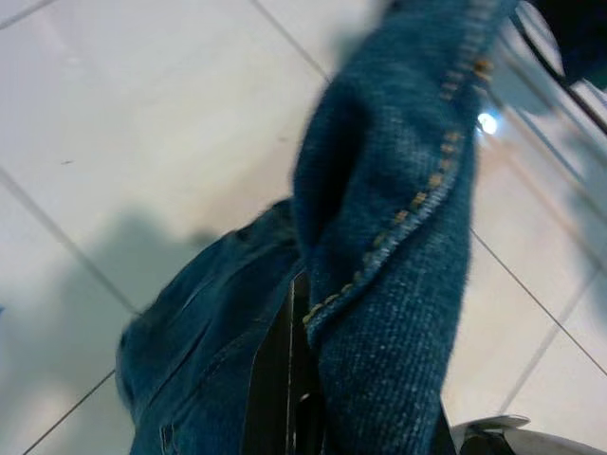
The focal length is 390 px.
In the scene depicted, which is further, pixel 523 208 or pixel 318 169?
pixel 523 208

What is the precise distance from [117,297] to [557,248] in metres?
0.887

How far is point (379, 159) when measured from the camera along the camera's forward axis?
6.6 cm

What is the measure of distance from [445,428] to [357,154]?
0.048 metres

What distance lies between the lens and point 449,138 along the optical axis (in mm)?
68

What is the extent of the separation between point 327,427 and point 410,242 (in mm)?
33

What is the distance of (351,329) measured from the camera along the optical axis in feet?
0.212

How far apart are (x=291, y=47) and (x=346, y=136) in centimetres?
85.5

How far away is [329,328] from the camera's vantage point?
6.8 cm

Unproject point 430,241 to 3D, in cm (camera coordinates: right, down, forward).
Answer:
(2.1, 0.2, 6.4)

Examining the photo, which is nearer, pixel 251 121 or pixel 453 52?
pixel 453 52

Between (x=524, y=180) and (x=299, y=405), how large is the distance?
914 millimetres

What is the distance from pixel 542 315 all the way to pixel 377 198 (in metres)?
0.900

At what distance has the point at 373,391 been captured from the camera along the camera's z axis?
0.198 ft

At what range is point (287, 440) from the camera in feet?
0.200

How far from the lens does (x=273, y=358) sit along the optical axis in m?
0.070

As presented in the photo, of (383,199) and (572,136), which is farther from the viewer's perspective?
(572,136)

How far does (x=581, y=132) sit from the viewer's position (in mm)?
888

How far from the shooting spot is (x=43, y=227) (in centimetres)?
68.0

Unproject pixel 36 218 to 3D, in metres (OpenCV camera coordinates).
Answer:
(-0.469, -0.014, 0.678)

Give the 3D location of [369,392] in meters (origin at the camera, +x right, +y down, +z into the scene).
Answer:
(0.010, 0.026, 0.061)
